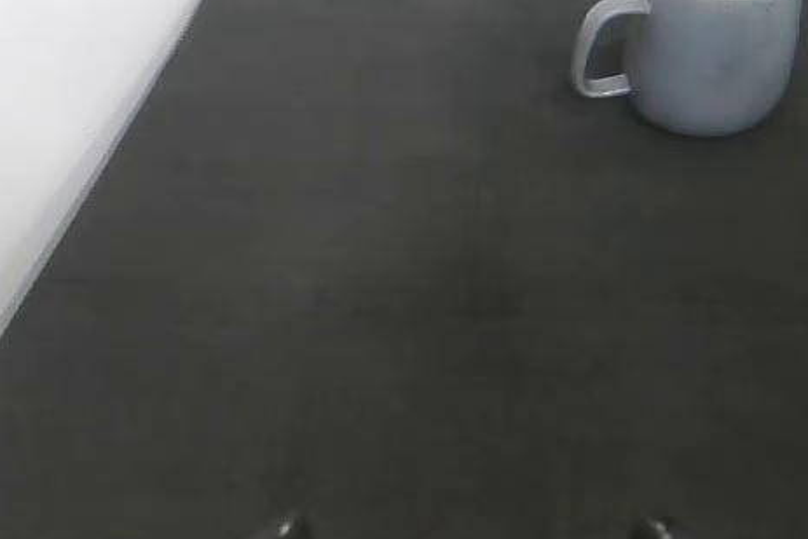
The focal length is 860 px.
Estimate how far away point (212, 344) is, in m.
0.38
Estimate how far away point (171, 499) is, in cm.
33.1
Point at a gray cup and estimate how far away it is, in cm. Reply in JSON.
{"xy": [704, 37], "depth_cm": 43.2}
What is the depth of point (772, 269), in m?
0.40
